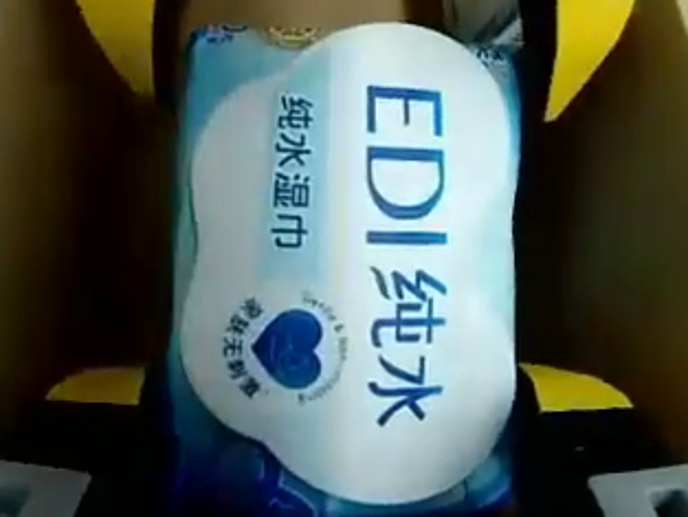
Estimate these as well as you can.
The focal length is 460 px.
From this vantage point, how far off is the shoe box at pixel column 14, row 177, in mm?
79 mm.
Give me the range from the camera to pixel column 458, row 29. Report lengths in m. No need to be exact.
0.15 m.
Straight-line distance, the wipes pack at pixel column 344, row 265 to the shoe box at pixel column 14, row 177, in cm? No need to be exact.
7 cm.
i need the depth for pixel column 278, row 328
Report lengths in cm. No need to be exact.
9 cm.
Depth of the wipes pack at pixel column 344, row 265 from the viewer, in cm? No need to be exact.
9 cm.
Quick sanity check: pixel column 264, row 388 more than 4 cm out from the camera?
Yes.
